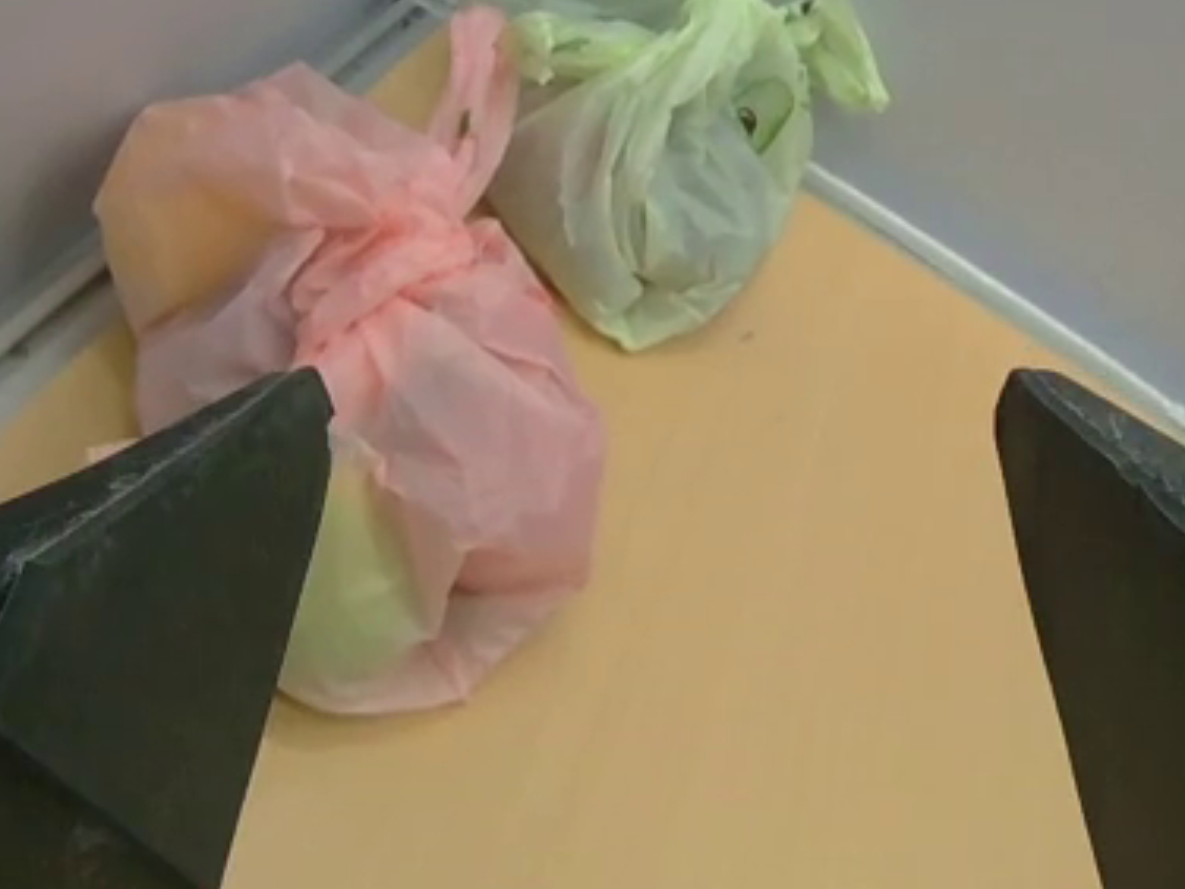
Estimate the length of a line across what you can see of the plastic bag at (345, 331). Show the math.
Physical size ≈ 26.3 cm
Edges: (286, 71), (432, 707)
Size in the image = √((432 - 286)² + (707 - 71)²) = 653 px
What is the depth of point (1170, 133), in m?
0.763
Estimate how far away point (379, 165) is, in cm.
44.1
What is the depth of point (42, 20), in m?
0.445
